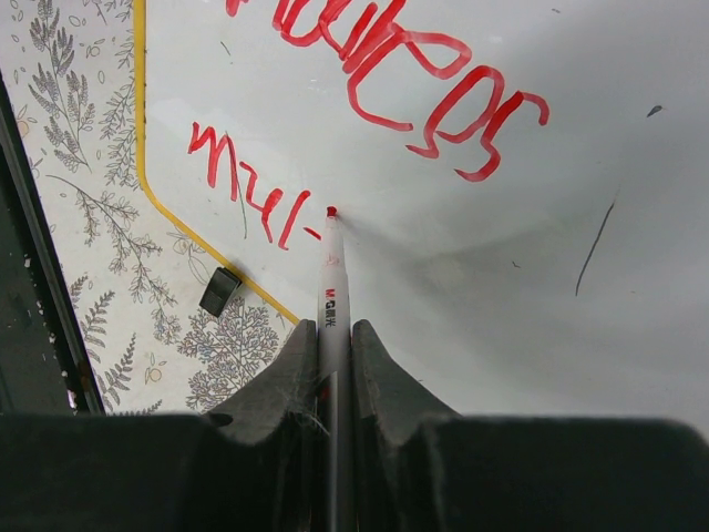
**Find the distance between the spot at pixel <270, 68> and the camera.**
167 millimeters from the camera.

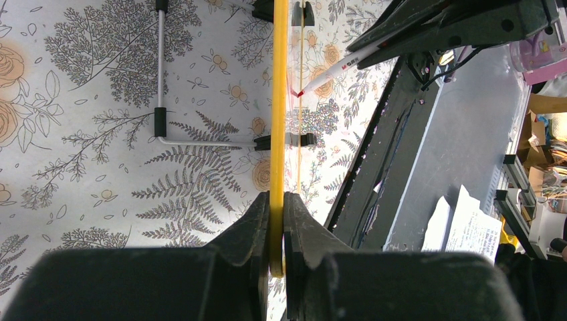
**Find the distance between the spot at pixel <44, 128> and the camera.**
214 millimeters from the camera.

